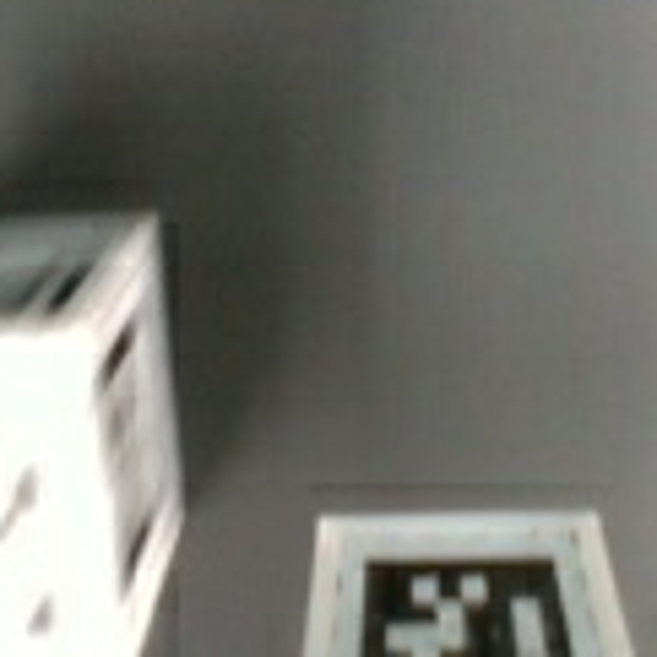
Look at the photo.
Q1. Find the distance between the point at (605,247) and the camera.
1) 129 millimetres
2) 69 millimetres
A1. 1

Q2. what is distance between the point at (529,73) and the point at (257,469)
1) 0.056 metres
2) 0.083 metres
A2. 1

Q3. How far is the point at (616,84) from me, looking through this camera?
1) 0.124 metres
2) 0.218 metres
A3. 1

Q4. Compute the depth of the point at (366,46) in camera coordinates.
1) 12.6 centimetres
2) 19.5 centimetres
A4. 1

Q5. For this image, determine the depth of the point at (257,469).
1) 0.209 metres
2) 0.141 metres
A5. 2

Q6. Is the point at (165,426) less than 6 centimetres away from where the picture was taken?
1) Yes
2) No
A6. 2

